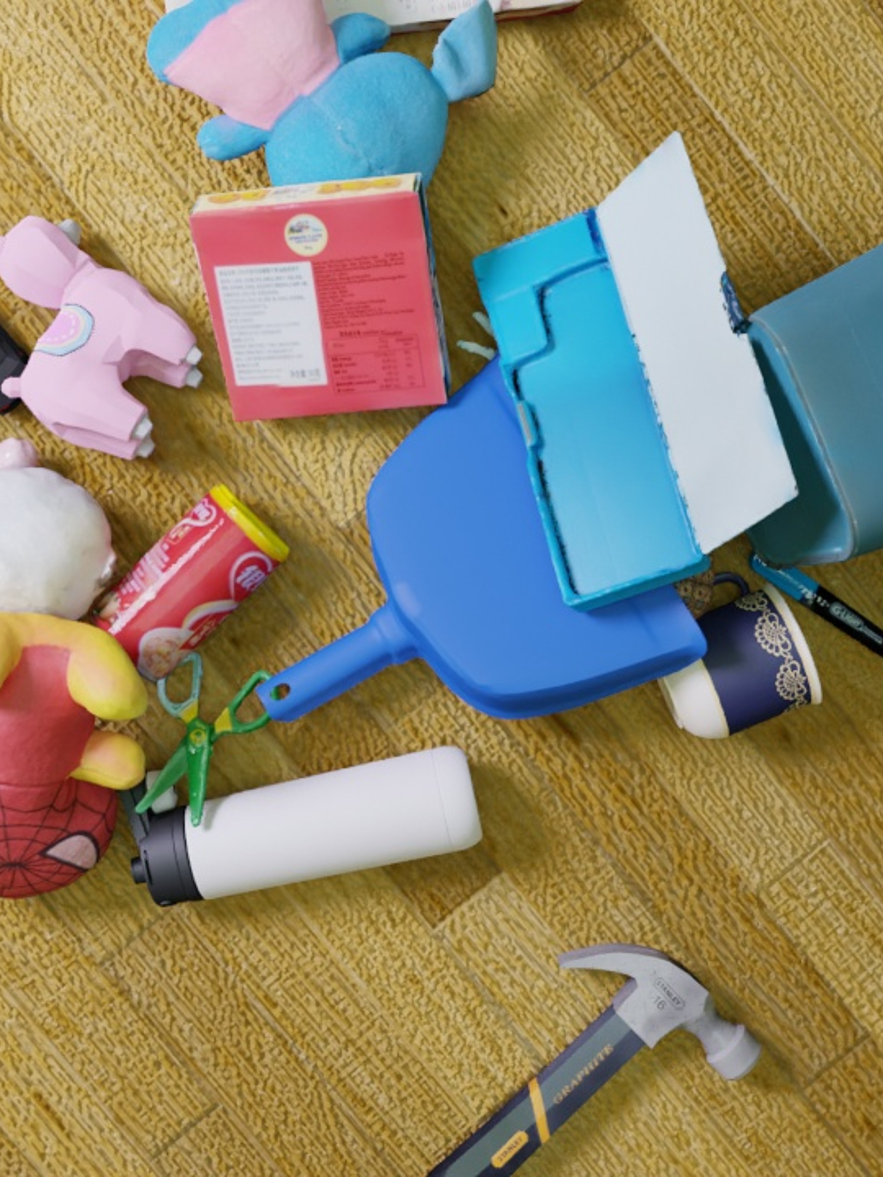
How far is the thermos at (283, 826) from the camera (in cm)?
99.2
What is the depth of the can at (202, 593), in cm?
98.2
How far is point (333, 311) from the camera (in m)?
0.930
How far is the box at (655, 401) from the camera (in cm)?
90.8
